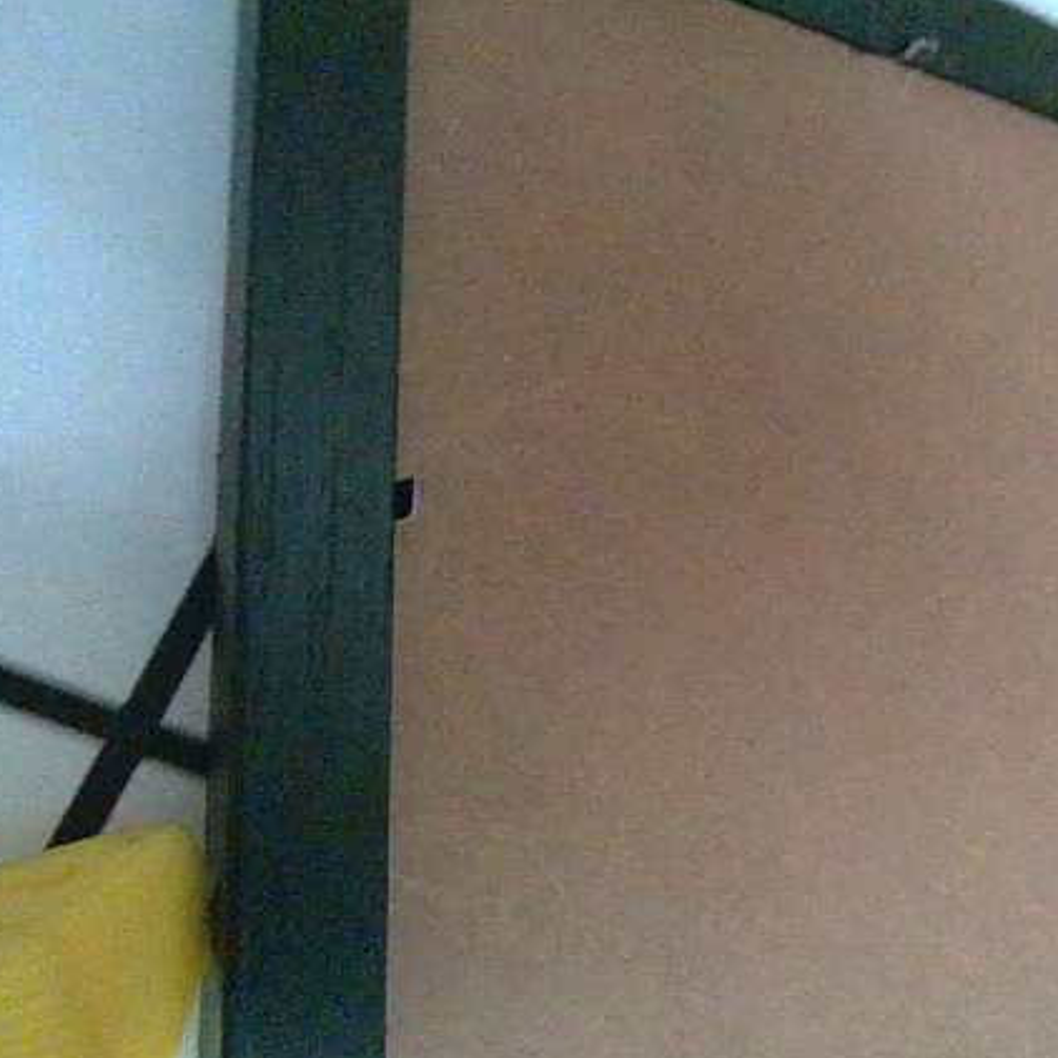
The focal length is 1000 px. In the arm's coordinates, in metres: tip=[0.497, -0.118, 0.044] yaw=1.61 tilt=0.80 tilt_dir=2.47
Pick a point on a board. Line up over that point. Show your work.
Board: at (866, 618)
Where the gripper would land: (521, 825)
Offset right in the picture ≈ 0.058 m
Offset up in the picture ≈ 0.026 m
Picture right, in the arm's axes = (cos(yaw), sin(yaw)) = (cos(1.61), sin(1.61)) = (-0.039, 0.999)
Picture up, in the arm's axes = (-sin(yaw), cos(yaw)) = (-0.999, -0.039)
Move = offset right × picture right + offset up × picture up = 0.058 × (-0.039, 0.999) + 0.026 × (-0.999, -0.039) = (-0.028, 0.057) m
New position = tip + move = (0.497, -0.118) + (-0.028, 0.057) = (0.469, -0.061) m
Distance to move = √((-0.028)² + 0.057²) = 0.064 m
Lined up before the move (within 0.02 m)? 0.064 ≥ 0.02, so no
